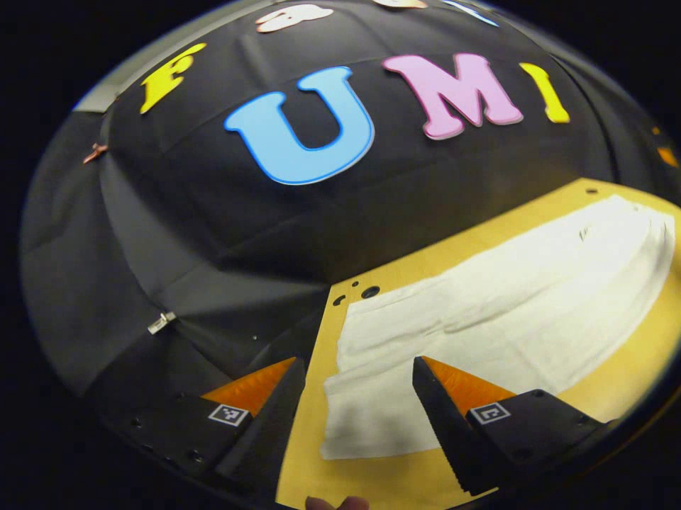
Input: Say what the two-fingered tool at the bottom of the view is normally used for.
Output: Grasping and moving objects
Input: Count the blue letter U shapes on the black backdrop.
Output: There is one blue letter U on the backdrop.
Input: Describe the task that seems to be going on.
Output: A gripper seems to be handling or folding a white garment laid out on a flat surface.
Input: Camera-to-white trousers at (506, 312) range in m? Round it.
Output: 0.29 m
